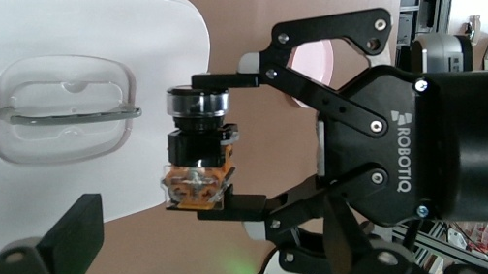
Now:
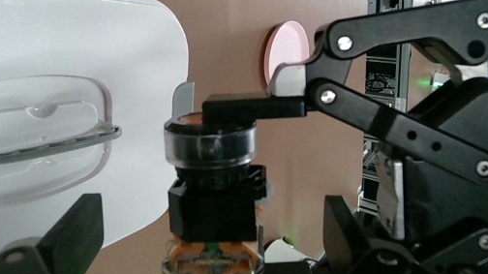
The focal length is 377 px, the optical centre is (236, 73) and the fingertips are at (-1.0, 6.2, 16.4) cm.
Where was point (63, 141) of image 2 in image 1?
[90, 114]
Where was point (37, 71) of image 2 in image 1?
[73, 51]
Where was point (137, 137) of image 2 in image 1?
[154, 119]
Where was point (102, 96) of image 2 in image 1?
[127, 79]
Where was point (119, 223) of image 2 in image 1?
[133, 198]
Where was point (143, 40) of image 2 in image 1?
[168, 33]
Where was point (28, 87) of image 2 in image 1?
[65, 64]
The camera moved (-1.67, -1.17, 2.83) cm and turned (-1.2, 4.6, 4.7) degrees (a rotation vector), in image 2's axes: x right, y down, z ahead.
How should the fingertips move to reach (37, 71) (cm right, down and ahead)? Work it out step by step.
Match in image 1: (73, 51)
Lens distortion: small
With the camera's turn undone = (73, 51) rotated by (1.2, -4.6, -4.7) degrees = (34, 57)
Shift in y = 57 − 71 = -14 px
Pixels from centre = 57 − 73 = -16 px
Depth = (focal length × move down − pixels from centre × move ahead) ÷ shift = (377 × (-1.17) − (-16) × 2.83) ÷ (-14) = (-441.09 − (-45.28)) ÷ (-14) = -395.81 ÷ (-14) = 28.3 cm
Right of the camera ≈ -15.1 cm
Down from the camera ≈ -0.2 cm
Offset = (right, down, depth) − fingertips = (-15.1, -0.2, 28.3) − (-1.0, 6.2, 16.4) = (-14.1, -6.4, 11.9) cm
Between the fingers? no
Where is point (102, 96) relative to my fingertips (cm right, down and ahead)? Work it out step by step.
Match in image 1: (127, 79)
Lens distortion: small
With the camera's turn undone = (127, 79) rotated by (1.2, -4.6, -4.7) degrees = (94, 82)
Shift in y = 82 − 96 = -14 px
Pixels from centre = 82 − 73 = 9 px
Depth = (focal length × move down − pixels from centre × move ahead) ÷ shift = (377 × (-1.17) − 9 × 2.83) ÷ (-14) = (-441.09 − 25.47) ÷ (-14) = -466.56 ÷ (-14) = 33.3 cm
Right of the camera = (x − centre x) × depth ÷ focal length = (102 − 236) × 33.3 ÷ 377 = -11.8 cm
Down from the camera = (y − centre y) × depth ÷ focal length = (96 − 73) × 33.3 ÷ 377 = 2.0 cm
Offset = (right, down, depth) − fingertips = (-11.8, 2.0, 33.3) − (-1.0, 6.2, 16.4) = (-10.8, -4.2, 16.9) cm
Between the fingers? no
